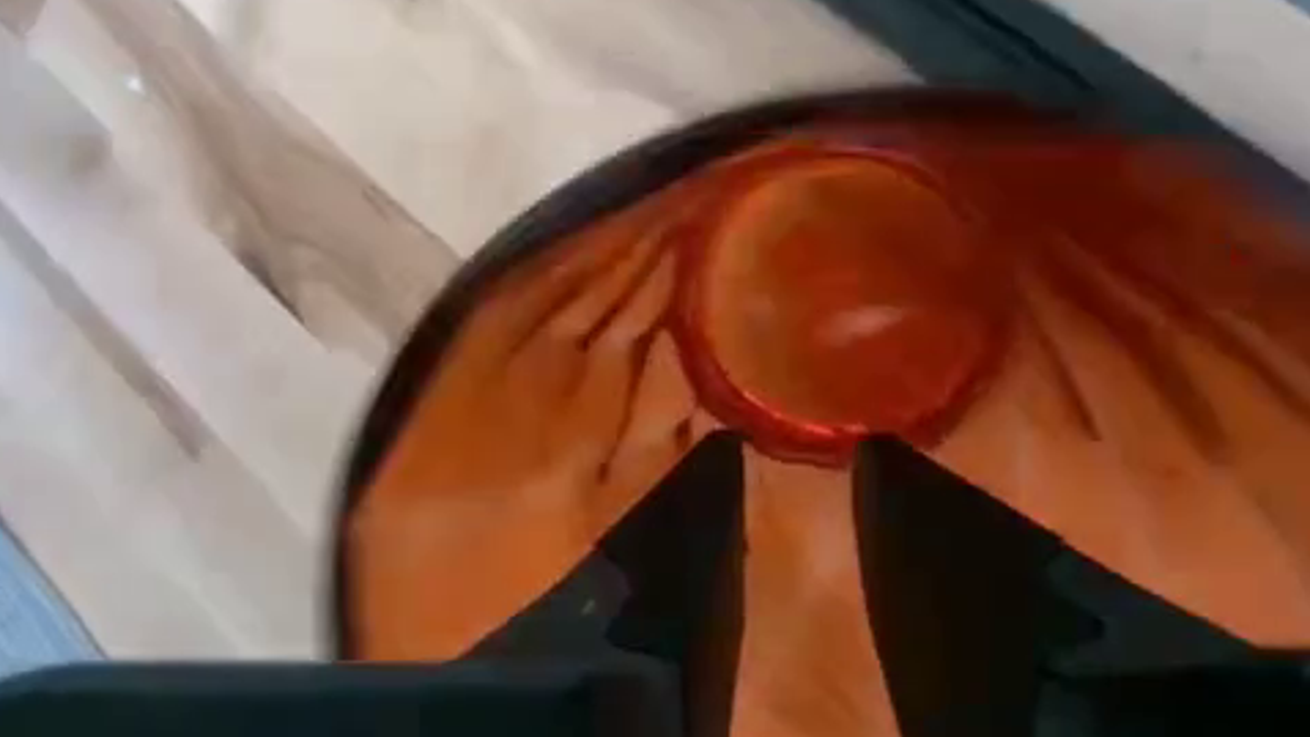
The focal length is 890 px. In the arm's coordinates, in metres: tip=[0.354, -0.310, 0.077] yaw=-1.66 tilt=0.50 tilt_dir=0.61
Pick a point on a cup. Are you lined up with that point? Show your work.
Cup: pixel (919, 420)
Spot straight below the gripper: (892, 421)
Gap right in the image ≈ 0.005 m
Gap up in the image ≈ 0.000 m
Image right, in the arm's axes = (cos(yaw), sin(yaw)) = (cos(-1.66), sin(-1.66)) = (-0.089, -0.996)
Image up, in the arm's axes = (-sin(yaw), cos(yaw)) = (0.996, -0.089)
Move = gap right · image right + gap up · image up = 0.005 · (-0.089, -0.996) + 0.000 · (0.996, -0.089) = (0.000, -0.005) m
Goal = tip + move = (0.354, -0.310) + (0.000, -0.005) = (0.354, -0.315) m
Distance to move = √(0.000² + (-0.005)²) = 0.005 m
Lined up (within 0.02 m)? 0.005 < 0.02, so yes
